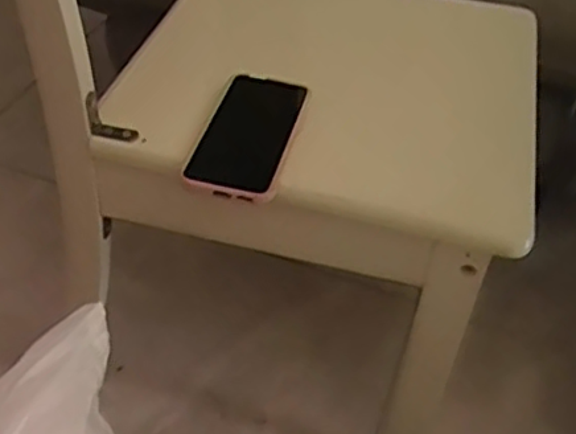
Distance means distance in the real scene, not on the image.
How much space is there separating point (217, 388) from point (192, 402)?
0.040 m

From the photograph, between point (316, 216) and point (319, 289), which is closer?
point (316, 216)

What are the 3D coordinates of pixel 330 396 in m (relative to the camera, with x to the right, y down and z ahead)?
(0.056, 0.235, 0.973)

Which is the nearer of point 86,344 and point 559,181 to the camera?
point 86,344

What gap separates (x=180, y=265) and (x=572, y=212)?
59.4 centimetres

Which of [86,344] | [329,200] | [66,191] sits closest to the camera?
[86,344]

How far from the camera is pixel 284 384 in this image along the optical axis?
0.973 metres

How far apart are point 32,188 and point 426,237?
741 mm

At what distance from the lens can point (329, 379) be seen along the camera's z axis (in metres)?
0.988

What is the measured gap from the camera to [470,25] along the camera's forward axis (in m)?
0.648

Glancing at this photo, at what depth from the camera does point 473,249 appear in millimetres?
616

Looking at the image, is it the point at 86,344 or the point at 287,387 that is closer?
the point at 86,344

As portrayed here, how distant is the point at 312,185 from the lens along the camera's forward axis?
24.44 inches

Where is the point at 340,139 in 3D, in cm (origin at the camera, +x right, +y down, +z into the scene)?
(4.6, -6.8, 65.3)

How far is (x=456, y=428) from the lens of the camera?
94.0 cm

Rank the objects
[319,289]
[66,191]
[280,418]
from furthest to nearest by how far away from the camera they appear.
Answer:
[319,289] → [280,418] → [66,191]

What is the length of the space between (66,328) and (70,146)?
0.862 ft

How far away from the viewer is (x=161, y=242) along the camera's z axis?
42.55 inches

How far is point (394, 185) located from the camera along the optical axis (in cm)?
62.7

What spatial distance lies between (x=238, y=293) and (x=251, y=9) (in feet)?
1.314

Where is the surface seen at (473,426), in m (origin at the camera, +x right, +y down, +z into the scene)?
(0.237, 0.268, 0.951)

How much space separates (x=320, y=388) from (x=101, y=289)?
33.9 cm

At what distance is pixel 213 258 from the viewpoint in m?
1.082
